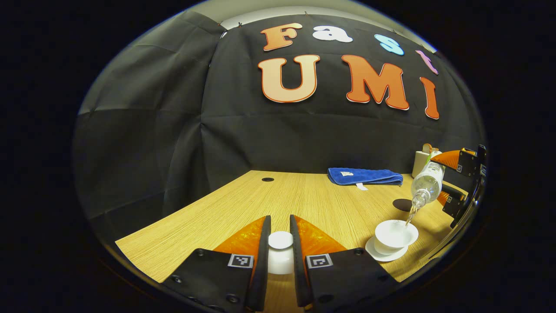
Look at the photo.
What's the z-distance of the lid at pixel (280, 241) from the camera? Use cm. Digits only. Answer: 9.5
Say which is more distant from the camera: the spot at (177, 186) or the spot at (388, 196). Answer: spot at (177, 186)
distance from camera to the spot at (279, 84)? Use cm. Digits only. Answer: 58.2
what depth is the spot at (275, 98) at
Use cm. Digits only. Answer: 60.5
